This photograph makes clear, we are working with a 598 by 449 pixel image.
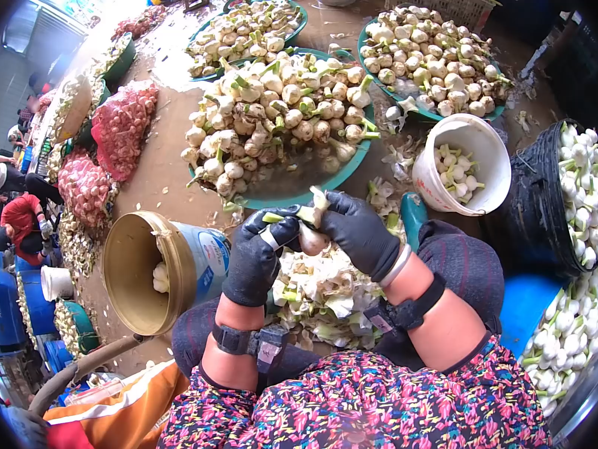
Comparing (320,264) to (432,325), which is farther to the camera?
(320,264)

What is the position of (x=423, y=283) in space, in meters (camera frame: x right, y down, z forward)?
(0.135, 0.064, 0.219)

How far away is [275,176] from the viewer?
25.07 inches

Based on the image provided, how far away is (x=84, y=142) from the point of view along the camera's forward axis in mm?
1068

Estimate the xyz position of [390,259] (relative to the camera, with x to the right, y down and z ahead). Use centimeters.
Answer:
(9.9, 3.8, 23.4)

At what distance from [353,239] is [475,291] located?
0.599 feet

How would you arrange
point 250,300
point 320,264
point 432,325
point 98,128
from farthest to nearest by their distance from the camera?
point 98,128
point 320,264
point 250,300
point 432,325

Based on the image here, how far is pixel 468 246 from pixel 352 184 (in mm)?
537

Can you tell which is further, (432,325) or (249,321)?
(249,321)

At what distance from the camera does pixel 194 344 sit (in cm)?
31.0

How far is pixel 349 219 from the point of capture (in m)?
0.254

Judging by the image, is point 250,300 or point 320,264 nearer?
point 250,300

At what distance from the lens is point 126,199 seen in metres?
0.993

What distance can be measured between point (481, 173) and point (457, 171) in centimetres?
9.1

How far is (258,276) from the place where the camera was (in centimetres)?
26.4

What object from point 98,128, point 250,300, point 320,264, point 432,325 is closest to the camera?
point 432,325

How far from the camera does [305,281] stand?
516 millimetres

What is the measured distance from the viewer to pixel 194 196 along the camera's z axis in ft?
2.823

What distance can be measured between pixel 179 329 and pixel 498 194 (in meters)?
0.820

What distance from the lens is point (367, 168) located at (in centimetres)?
73.4

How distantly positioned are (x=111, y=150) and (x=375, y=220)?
136.2 centimetres

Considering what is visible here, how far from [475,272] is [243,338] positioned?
0.312m

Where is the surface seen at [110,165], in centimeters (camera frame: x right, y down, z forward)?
(-108.2, -33.6, 96.3)
